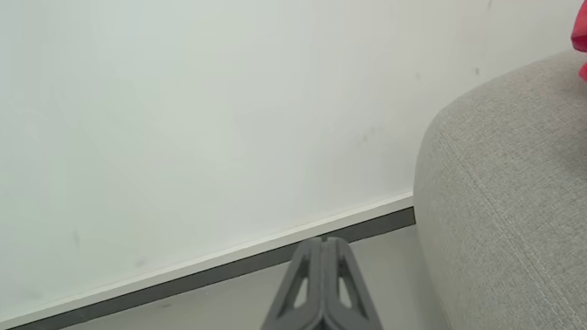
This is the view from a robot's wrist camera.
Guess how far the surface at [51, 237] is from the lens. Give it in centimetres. 81.9 cm from the camera.
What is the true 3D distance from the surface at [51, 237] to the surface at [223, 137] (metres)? They're about 0.396 m apart.
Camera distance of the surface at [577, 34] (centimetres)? I'd estimate 31.2 cm.
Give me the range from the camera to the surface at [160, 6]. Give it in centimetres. 63.6 cm.
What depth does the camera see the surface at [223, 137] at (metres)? 0.727 m or so.
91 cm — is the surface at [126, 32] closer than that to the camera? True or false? True
